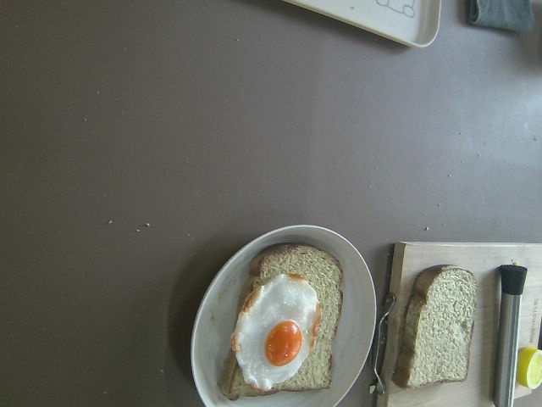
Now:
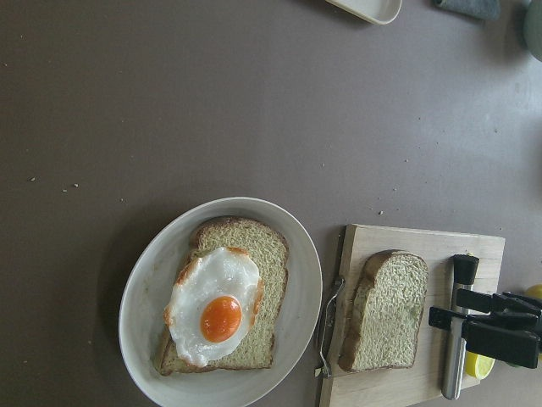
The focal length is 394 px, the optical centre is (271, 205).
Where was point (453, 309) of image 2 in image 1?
[502, 319]
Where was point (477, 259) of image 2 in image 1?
[524, 269]
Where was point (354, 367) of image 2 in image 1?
[409, 383]
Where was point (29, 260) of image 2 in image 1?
[109, 296]
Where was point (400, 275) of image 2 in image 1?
[451, 290]
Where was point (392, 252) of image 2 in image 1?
[441, 267]
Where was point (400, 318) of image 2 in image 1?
[451, 332]
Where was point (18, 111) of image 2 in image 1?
[96, 160]
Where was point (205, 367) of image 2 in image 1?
[269, 390]
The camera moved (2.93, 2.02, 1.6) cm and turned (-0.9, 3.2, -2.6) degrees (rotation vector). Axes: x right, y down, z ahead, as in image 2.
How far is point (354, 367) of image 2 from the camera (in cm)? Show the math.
Match in image 1: (409, 383)
Lens distortion: small
With the camera's turn undone = (409, 383) rotated by (0.9, -3.2, 2.6) degrees = (376, 378)
Shift in x = 376 - 354 = 22 px
Pixels from centre = 376 - 271 = 105 px
Depth = (focal length * move right - pixels from centre * move ahead) / shift = (394 * 2.93 - 105 * 1.6) / 22 = (1154.42 - 168) / 22 = 986.42 / 22 = 44.8 cm
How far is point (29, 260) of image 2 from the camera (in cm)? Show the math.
Match in image 1: (109, 296)
Lens distortion: small
With the camera's turn undone = (109, 296) rotated by (0.9, -3.2, 2.6) degrees = (79, 284)
Shift in x = 79 - 29 = 50 px
Pixels from centre = 79 - 271 = -192 px
Depth = (focal length * move right - pixels from centre * move ahead) / shift = (394 * 2.93 - (-192) * 1.6) / 50 = (1154.42 - (-307.2)) / 50 = 1461.62 / 50 = 29.2 cm
